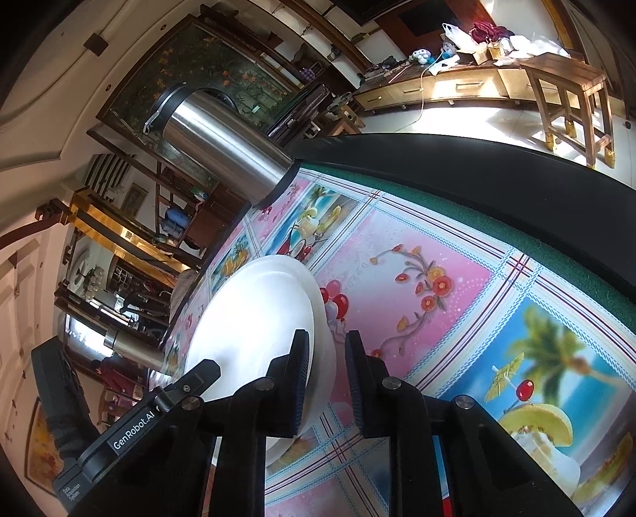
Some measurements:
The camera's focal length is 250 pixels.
Weighing point (474, 389) against the white plate at (254, 318) for camera distance, the nearer is point (474, 389).
Between point (245, 413) and the white plate at (254, 318), the distance is 129 mm.
The distance separating point (397, 312) and point (310, 257) is roughly 125 mm.
Along the optical axis, point (206, 246) is offset behind point (517, 272) by 2793 mm.
The range from the camera to point (397, 312) is 146 mm.
Between point (245, 413) and point (310, 257), the one that comes first in depth is point (245, 413).
The picture puts point (145, 238) at a depth of 2692 mm.
The distance separating point (145, 238) and point (206, 246) is roughly 973 mm.
